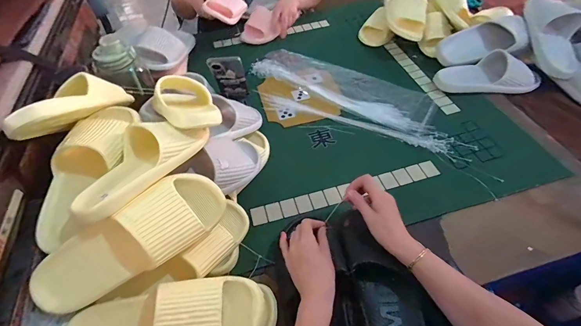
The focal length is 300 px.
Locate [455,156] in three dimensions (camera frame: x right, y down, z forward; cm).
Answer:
(36.0, -1.5, 64.9)

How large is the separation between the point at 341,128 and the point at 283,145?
0.489 ft

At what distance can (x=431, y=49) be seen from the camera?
2.767ft

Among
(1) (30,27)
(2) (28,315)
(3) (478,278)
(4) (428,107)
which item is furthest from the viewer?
(4) (428,107)

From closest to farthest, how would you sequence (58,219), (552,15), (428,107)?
(58,219)
(428,107)
(552,15)

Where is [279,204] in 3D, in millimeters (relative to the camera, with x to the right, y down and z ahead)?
(-22, 84, 607)

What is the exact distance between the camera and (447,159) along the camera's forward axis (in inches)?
25.30

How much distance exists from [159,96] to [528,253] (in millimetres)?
705

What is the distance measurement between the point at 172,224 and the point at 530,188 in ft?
2.152

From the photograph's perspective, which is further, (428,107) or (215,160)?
(428,107)

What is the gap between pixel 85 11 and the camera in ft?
2.571

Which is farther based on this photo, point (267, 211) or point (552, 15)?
point (552, 15)

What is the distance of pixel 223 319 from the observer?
39.9 centimetres

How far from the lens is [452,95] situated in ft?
2.542

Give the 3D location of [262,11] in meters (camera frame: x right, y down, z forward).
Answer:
(-0.089, -0.492, 0.966)

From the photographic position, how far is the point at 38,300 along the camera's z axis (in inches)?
15.02

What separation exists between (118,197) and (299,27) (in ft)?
2.874

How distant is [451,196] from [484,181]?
0.239 ft

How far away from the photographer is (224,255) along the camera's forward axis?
47.3 cm

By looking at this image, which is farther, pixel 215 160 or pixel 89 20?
pixel 89 20

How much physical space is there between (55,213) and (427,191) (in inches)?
25.35

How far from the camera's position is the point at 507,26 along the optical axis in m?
0.816

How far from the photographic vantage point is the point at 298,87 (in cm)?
82.4
